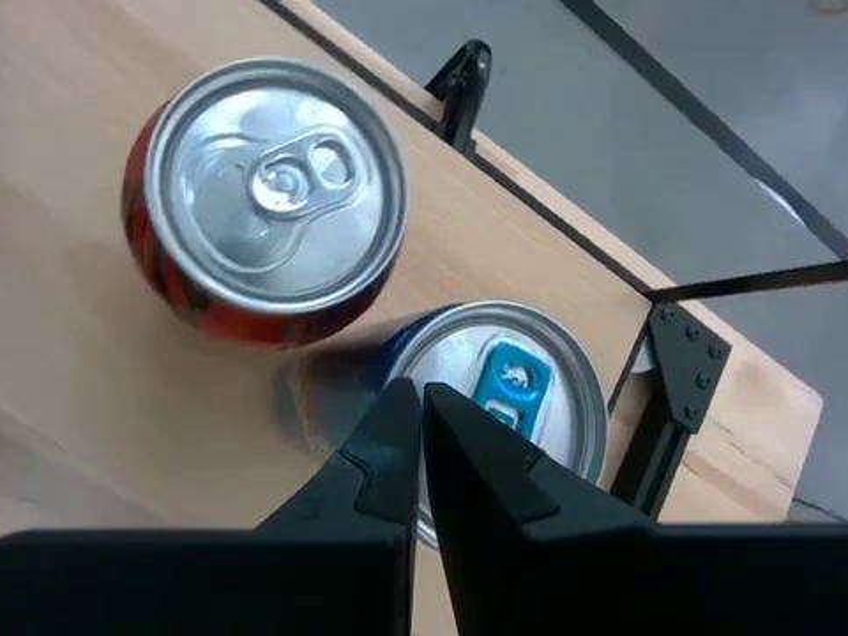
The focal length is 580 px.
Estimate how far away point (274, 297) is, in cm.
11.6
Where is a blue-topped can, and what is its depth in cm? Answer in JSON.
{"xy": [331, 382], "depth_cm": 24.3}
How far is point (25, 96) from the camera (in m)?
0.217
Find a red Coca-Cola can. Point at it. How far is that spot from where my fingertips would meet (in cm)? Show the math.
Where the fingertips would meet: pixel (431, 411), depth ≈ 10.9 cm
Red Coca-Cola can: pixel (264, 193), depth ≈ 11.6 cm
Forward = object depth - fingertip depth = 11.6 - 10.9 = 0.7 cm
Right of the fingertips ≈ -3.3 cm
Down from the fingertips ≈ -4.3 cm
Total distance = sqrt(forward^2 + right^2 + down^2) = sqrt(0.7^2 + (-3.3)^2 + (-4.3)^2) = 5.5 cm
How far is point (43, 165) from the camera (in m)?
0.216
